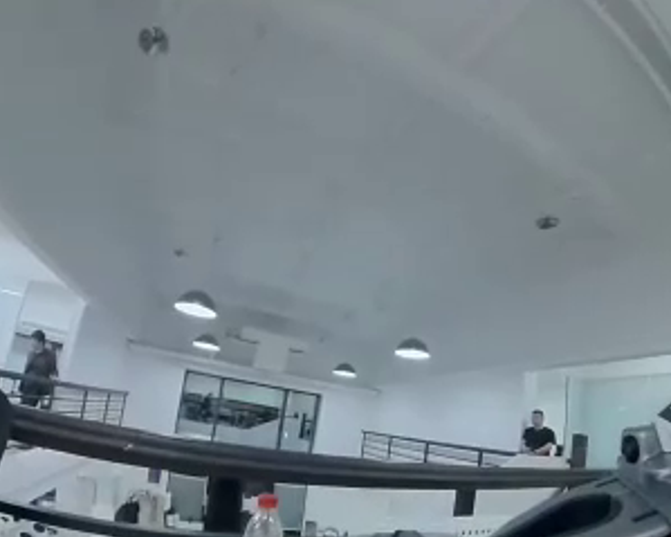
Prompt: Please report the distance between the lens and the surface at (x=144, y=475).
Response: about 588 cm

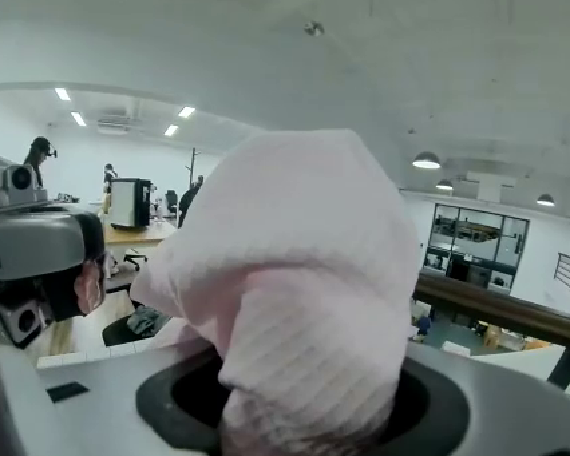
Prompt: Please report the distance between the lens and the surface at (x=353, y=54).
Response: about 229 cm

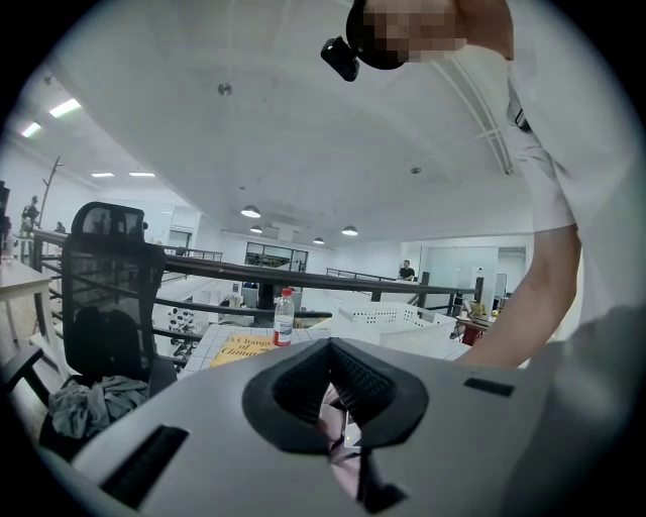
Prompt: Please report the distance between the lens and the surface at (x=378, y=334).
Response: about 27 cm

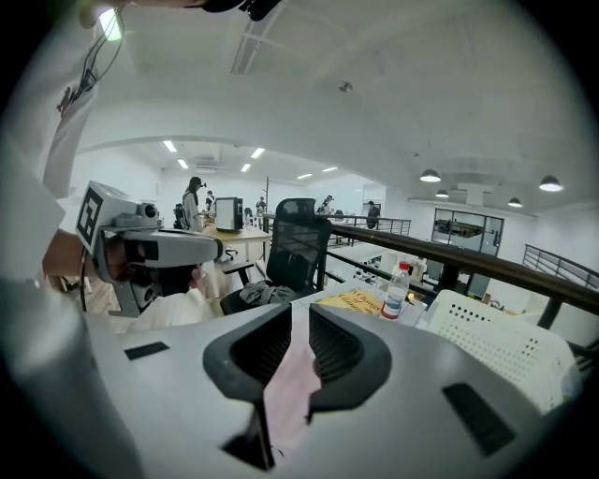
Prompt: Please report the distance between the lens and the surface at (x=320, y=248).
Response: about 88 cm

